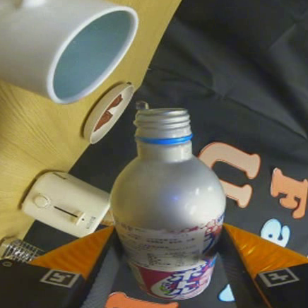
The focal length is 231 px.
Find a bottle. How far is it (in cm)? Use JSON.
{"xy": [169, 200], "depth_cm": 10.2}
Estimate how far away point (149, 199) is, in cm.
10.3
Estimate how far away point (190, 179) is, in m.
0.108
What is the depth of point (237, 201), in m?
0.899
